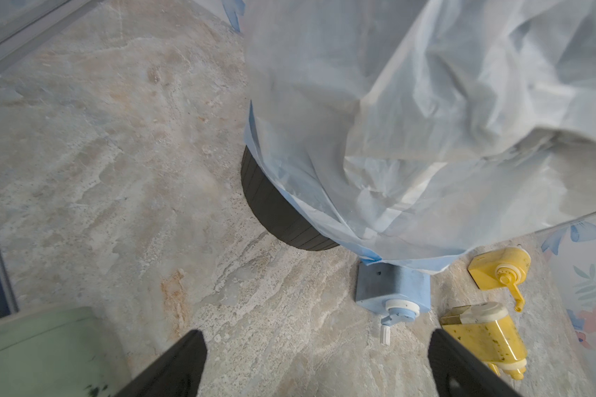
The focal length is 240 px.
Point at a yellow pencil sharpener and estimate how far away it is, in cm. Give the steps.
Position in the image: (499, 268)
Endpoints: (495, 288), (520, 247)
Size in pixels = sqrt((520 - 495)^2 + (288 - 247)^2) = 48 px
Actual size ≈ 8.2 cm
Distance = focal length * actual size / size in pixels = 240 * 8.2 / 48 = 41.0 cm
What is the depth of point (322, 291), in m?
0.286
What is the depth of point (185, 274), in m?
0.221
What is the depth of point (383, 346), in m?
0.297
